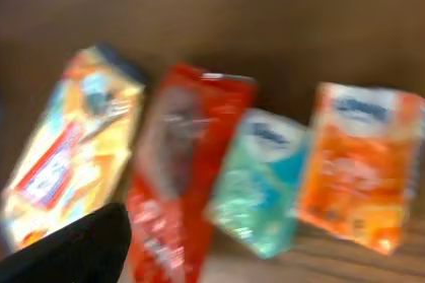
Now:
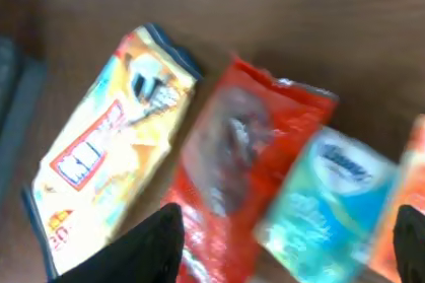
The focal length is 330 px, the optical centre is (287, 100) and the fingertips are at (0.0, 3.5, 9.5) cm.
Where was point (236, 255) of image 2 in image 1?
[192, 233]
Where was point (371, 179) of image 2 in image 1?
[291, 144]
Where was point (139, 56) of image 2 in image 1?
[87, 75]
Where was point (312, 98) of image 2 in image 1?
[235, 85]
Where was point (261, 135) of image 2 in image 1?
[199, 125]
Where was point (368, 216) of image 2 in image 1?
[295, 176]
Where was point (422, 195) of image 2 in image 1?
[330, 150]
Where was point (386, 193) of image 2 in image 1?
[305, 154]
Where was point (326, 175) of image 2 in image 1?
[256, 150]
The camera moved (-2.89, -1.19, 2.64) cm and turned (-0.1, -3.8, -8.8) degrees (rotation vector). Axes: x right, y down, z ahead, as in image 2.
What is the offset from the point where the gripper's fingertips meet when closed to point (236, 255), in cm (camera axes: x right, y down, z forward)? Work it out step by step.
In image 1: (192, 233)
Lens distortion: small
Corrected for the turn = (192, 233) rotated by (0.1, 3.8, 8.8) degrees = (197, 216)
Shift in x = 197 - 236 = -39 px
Pixels from centre = 197 - 287 = -90 px
Depth = (focal length × move right - pixels from centre × move ahead) / shift = (330 × (-2.89) - (-90) × 2.64) / (-39) = (-953.7 - (-237.6)) / (-39) = -716.1 / (-39) = 18.4 cm
Right of the camera = (x - centre x) × depth / focal length = (236 - 287) × 18.4 / 330 = -2.8 cm
Down from the camera = (y - centre y) × depth / focal length = (255 - 100) × 18.4 / 330 = 8.6 cm
Offset = (right, down, depth) - fingertips = (-2.8, 8.6, 18.4) - (0.0, 3.5, 9.5) = (-2.8, 5.1, 8.9) cm
Between the fingers? no
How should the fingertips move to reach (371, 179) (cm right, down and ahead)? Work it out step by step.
In image 1: (291, 144)
Lens distortion: small
Corrected for the turn = (291, 144) rotated by (0.1, 3.8, 8.8) degrees = (306, 145)
Shift in x = 306 - 371 = -65 px
Pixels from centre = 306 - 287 = 19 px
Depth = (focal length × move right - pixels from centre × move ahead) / shift = (330 × (-2.89) - 19 × 2.64) / (-65) = (-953.7 - 50.16) / (-65) = -1003.86 / (-65) = 15.4 cm
Right of the camera = (x - centre x) × depth / focal length = (371 - 287) × 15.4 / 330 = 3.9 cm
Down from the camera = (y - centre y) × depth / focal length = (179 - 100) × 15.4 / 330 = 3.7 cm
Offset = (right, down, depth) - fingertips = (3.9, 3.7, 15.4) - (0.0, 3.5, 9.5) = (3.9, 0.2, 5.9) cm
Between the fingers? no
